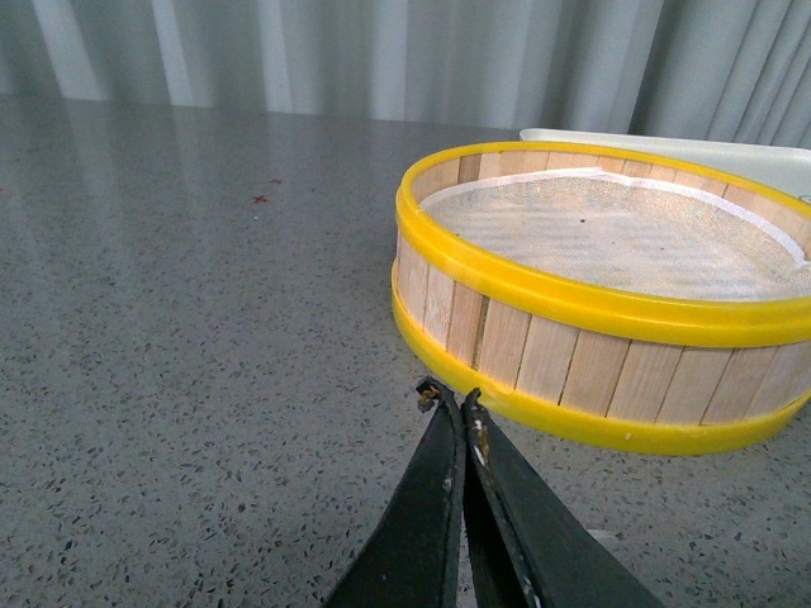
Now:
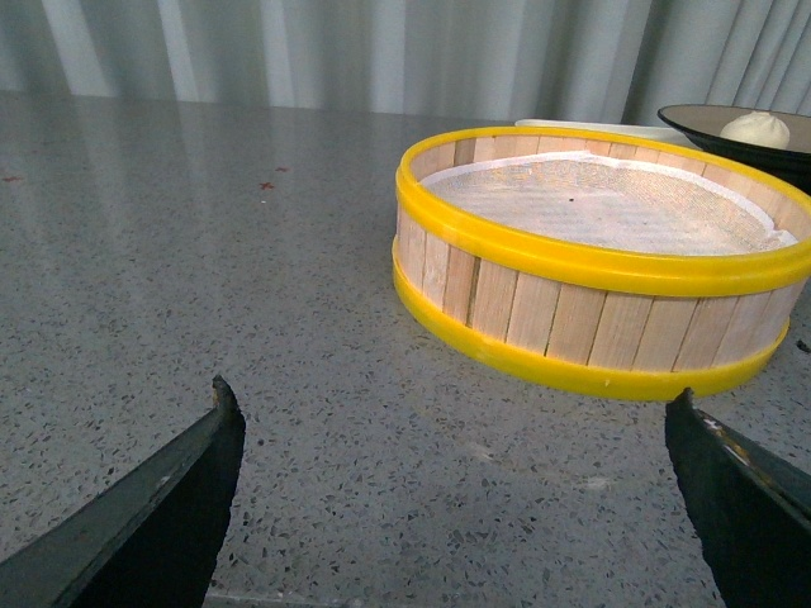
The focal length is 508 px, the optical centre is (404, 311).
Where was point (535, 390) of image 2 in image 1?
[547, 442]
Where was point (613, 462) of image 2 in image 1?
[638, 533]
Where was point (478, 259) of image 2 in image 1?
[486, 298]
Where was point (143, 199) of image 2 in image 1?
[129, 213]
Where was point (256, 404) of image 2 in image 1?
[238, 459]
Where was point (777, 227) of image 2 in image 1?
[807, 257]
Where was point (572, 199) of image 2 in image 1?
[583, 220]
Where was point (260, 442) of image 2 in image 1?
[241, 507]
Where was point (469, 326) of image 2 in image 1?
[475, 368]
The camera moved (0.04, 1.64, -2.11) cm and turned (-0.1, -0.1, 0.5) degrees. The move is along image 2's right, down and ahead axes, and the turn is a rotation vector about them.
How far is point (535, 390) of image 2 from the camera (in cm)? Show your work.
Match in image 1: (547, 442)
Lens distortion: small
With the camera's turn undone = (547, 442) rotated by (0.1, 0.1, -0.5) degrees = (549, 440)
Parallax in y = 440 − 390 = 50 px
Pixels from centre = 440 − 311 = 129 px
Depth = (focal length × move down − pixels from centre × move ahead) ÷ parallax = (508 × 1.64 − 129 × (-2.11)) ÷ 50 = (833.12 − (-272.19)) ÷ 50 = 1105.31 ÷ 50 = 22.1 cm
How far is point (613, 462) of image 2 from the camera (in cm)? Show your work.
Match in image 1: (638, 533)
Lens distortion: small
With the camera's turn undone = (638, 533) rotated by (0.1, 0.1, -0.5) degrees = (641, 530)
Parallax in y = 530 − 462 = 68 px
Pixels from centre = 530 − 311 = 219 px
Depth = (focal length × move down − pixels from centre × move ahead) ÷ parallax = (508 × 1.64 − 219 × (-2.11)) ÷ 68 = (833.12 − (-462.09)) ÷ 68 = 1295.21 ÷ 68 = 19.0 cm
